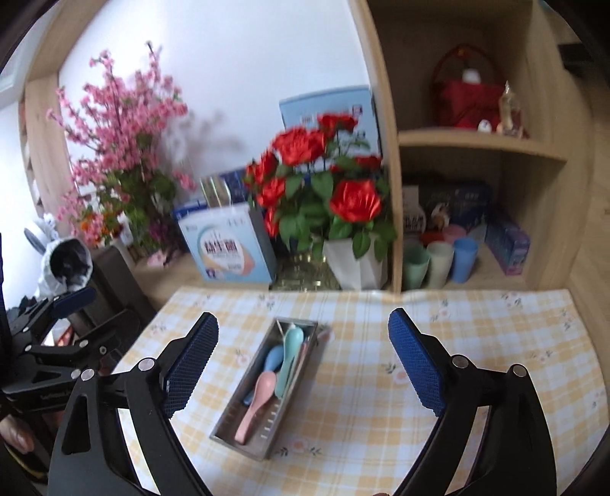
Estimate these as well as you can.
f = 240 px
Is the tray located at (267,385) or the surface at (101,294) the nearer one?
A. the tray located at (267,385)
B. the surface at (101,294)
A
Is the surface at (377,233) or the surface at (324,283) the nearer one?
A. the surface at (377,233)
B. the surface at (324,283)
A
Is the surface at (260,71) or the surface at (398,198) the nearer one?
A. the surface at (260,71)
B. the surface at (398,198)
B
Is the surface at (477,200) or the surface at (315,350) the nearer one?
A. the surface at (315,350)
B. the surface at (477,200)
A
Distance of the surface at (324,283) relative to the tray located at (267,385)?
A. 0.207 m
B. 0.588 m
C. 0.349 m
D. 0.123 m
C
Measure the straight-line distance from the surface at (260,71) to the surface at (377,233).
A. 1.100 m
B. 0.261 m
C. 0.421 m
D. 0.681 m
D
